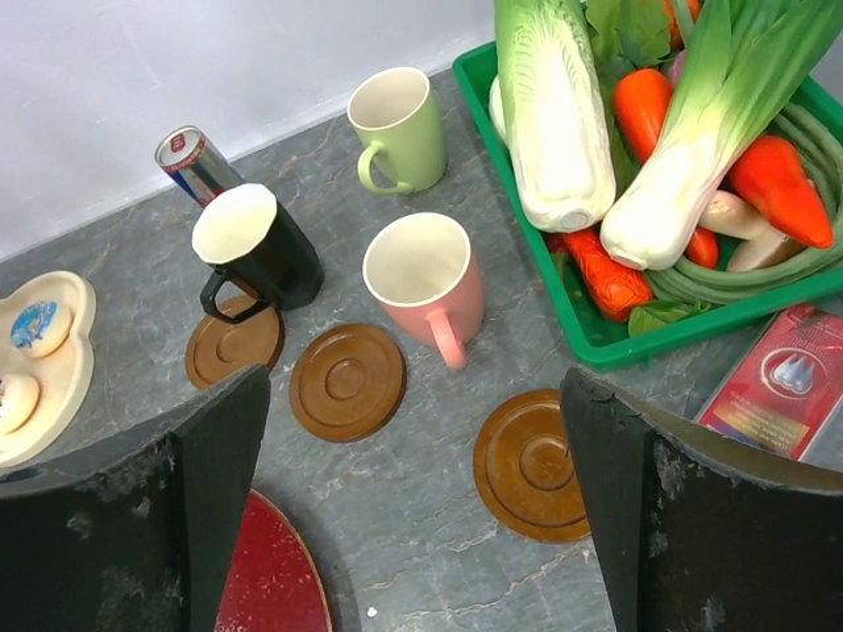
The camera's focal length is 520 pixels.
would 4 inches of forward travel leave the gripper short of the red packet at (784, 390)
no
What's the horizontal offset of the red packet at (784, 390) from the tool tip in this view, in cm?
right 23.2
